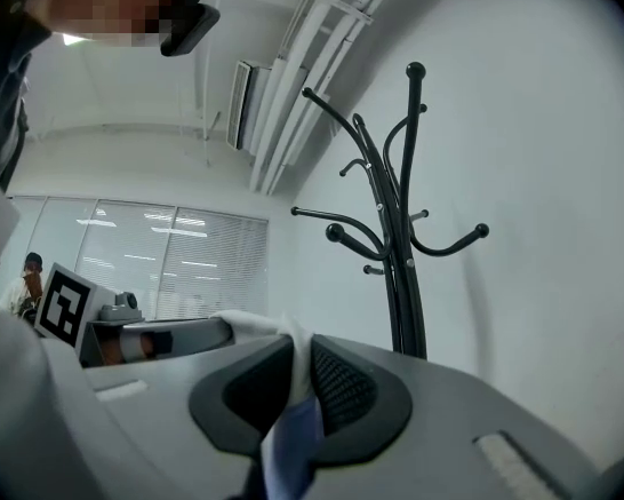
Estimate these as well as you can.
point <389, 141> or point <362, 120> nearer to camera
Use a full sentence.
From the camera's viewpoint, the closer of point <389, 141> and point <362, 120> is point <389, 141>.
point <416, 293> further than 30 centimeters from cam
Reply YES or NO.
NO
Distance of point <306, 129> from camera < 80 centimeters? Reply YES or NO.
NO
What distance is point <260, 125> from the camera at (cm)? Use a full sentence.
The z-distance from the camera to point <260, 125> is 133 centimeters.
Tell me how far into the scene point <157, 304> sits, measured from the camera. [cm] Use a full sentence.
Judging by eye, point <157, 304> is 125 centimeters from the camera.
